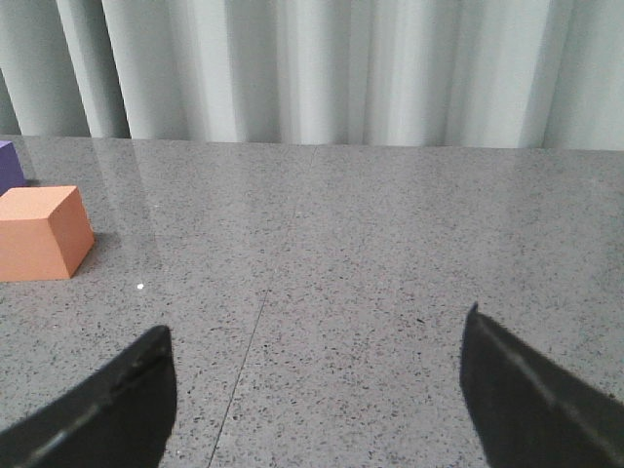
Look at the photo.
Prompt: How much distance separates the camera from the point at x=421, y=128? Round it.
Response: 67 centimetres

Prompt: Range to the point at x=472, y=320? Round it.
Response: 11 centimetres

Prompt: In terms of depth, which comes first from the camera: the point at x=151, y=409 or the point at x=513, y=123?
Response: the point at x=151, y=409

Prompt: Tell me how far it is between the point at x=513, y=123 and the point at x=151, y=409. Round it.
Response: 65 centimetres

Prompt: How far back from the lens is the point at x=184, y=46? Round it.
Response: 65 centimetres

